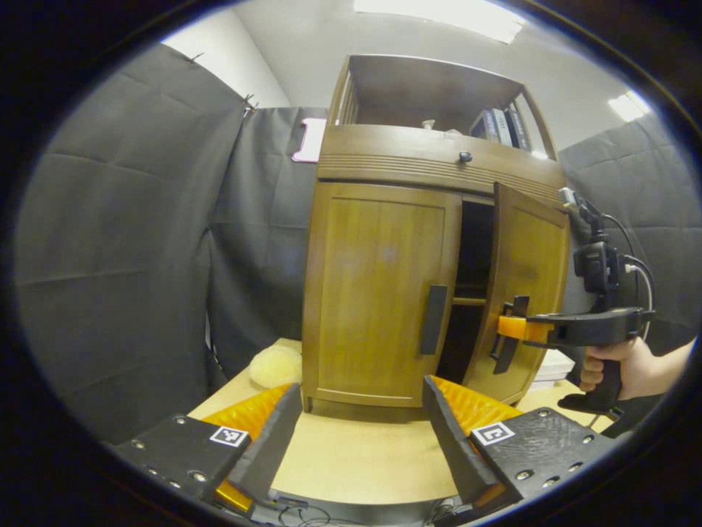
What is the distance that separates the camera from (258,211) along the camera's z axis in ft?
3.172

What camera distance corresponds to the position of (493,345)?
303mm

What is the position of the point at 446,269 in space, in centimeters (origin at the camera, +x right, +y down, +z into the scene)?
(17.7, 1.3, 40.8)

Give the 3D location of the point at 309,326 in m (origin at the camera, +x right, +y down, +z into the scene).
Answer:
(-0.084, 0.143, 0.451)

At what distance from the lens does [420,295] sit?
1.370 ft

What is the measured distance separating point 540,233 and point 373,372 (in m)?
0.455

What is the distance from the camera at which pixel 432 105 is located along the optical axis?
2.104 feet

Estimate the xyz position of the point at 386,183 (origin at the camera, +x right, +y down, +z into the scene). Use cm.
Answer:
(6.7, -17.4, 41.9)

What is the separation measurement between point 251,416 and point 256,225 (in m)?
0.987

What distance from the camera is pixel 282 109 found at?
3.235ft

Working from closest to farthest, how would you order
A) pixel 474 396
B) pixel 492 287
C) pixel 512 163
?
pixel 474 396, pixel 492 287, pixel 512 163

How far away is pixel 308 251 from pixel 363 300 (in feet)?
0.484

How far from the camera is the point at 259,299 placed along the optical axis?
38.77 inches

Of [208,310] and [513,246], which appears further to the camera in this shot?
[208,310]

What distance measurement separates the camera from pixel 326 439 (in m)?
0.406

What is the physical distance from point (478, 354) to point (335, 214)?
14.55 inches

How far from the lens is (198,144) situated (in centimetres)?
74.3

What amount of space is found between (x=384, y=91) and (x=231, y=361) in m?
1.508

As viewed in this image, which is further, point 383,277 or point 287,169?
point 287,169

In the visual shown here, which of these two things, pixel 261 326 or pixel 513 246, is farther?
pixel 261 326

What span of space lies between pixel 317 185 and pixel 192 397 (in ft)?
3.446

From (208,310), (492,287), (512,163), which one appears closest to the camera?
(492,287)

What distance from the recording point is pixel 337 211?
0.426 metres
